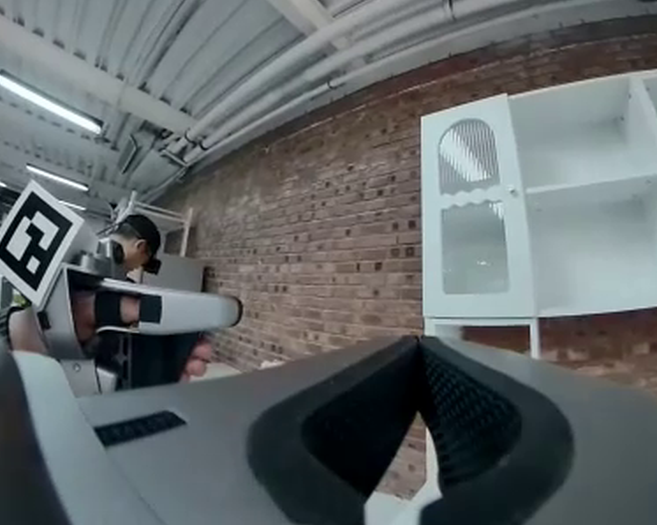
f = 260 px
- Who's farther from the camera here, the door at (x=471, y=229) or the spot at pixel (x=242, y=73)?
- The spot at pixel (x=242, y=73).
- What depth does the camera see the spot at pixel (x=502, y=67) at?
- 80.8 cm.
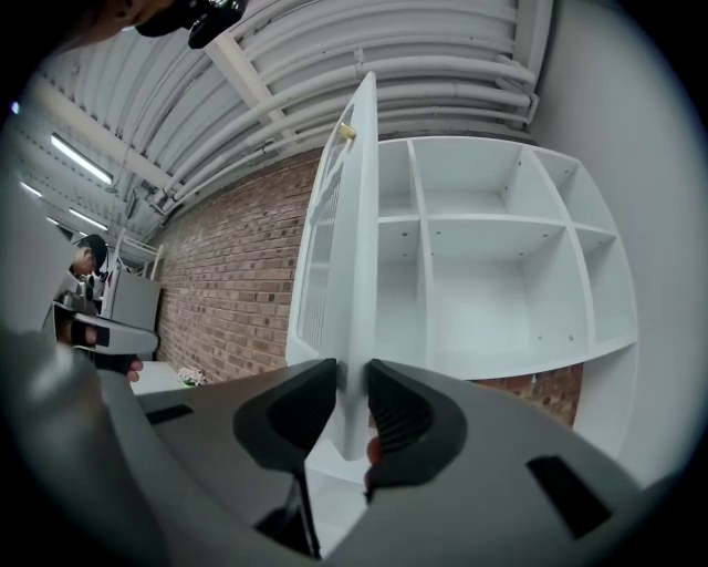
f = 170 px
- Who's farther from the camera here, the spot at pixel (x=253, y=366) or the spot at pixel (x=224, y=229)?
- The spot at pixel (x=224, y=229).
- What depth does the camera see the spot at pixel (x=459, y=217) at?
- 31.1 cm.
